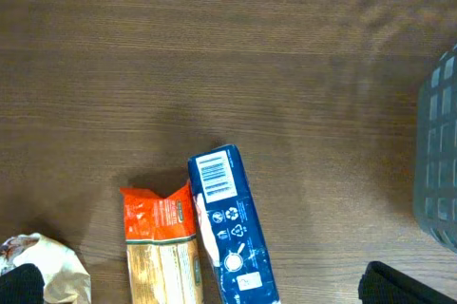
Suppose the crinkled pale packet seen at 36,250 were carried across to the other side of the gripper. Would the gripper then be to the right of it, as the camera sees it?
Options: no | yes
no
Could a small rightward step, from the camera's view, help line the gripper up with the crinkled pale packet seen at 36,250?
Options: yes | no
no
